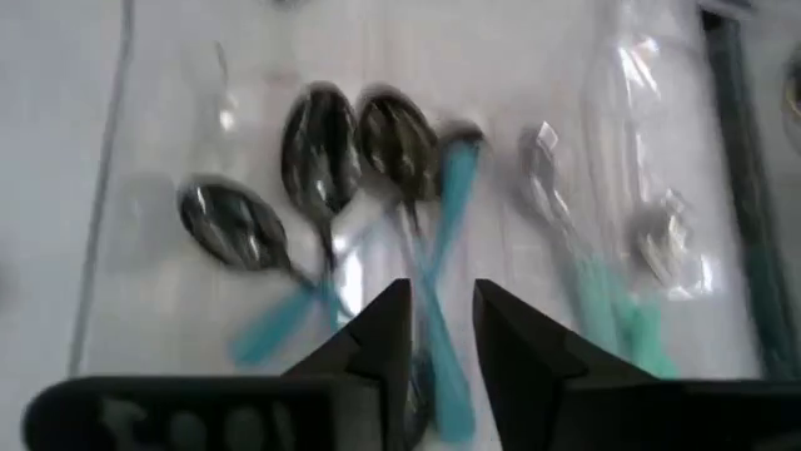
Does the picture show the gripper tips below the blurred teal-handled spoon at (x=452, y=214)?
Yes
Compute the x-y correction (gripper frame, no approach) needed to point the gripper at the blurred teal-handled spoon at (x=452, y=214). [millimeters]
Right 17mm; down 22mm
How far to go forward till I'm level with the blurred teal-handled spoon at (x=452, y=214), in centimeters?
13.3cm
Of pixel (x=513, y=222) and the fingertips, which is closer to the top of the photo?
Pixel (x=513, y=222)
